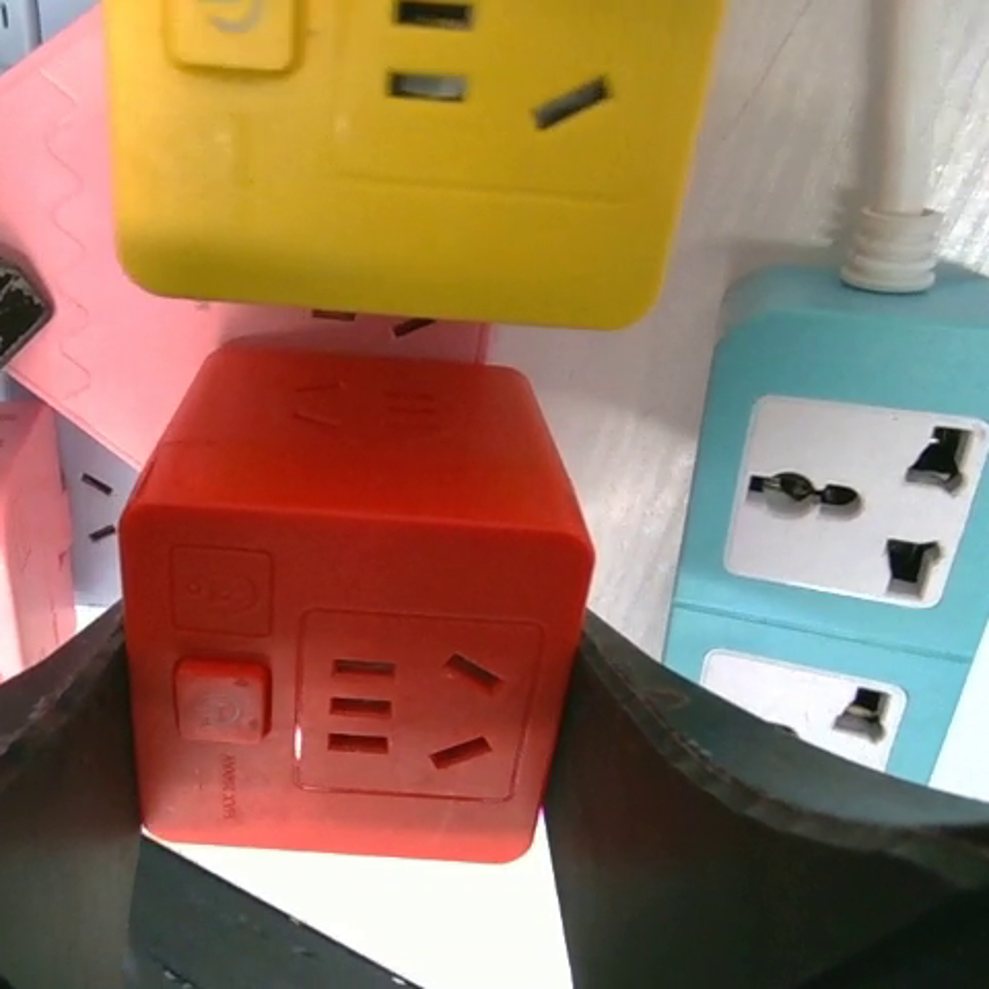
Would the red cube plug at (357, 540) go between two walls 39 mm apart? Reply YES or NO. NO.
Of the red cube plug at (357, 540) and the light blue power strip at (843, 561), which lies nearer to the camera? The red cube plug.
